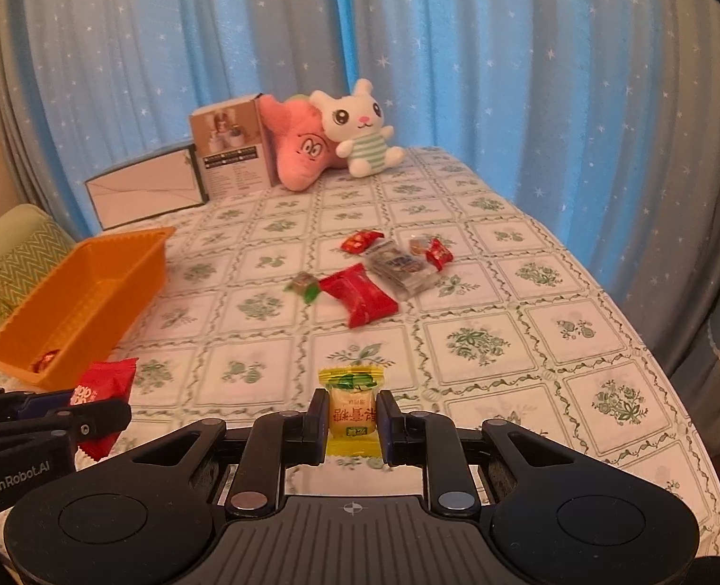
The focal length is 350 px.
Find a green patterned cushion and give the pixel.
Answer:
(20, 266)

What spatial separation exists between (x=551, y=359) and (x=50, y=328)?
60.2 cm

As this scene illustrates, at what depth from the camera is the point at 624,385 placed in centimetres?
22.4

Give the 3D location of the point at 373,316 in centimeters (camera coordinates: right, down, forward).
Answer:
(1.2, 2.2, 31.6)

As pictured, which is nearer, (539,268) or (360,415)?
(360,415)

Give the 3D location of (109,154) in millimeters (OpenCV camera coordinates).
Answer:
(-885, -509, 957)

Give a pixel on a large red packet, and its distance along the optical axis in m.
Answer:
(360,296), 0.313 m

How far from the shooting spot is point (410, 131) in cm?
77.7

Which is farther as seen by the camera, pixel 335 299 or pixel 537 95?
pixel 537 95

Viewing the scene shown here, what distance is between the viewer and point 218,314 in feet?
1.167

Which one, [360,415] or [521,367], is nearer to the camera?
[360,415]

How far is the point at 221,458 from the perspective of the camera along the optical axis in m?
0.078

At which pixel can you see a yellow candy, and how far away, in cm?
(352,408), 13.1 cm

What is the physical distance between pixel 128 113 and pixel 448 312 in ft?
3.722

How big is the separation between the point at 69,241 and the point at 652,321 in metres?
2.174

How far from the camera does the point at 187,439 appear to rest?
77 millimetres

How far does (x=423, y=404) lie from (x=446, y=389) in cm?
2.2

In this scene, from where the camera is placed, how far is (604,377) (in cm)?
23.5

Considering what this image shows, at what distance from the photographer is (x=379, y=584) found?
0.119ft

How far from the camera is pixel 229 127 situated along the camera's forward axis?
57.3 cm
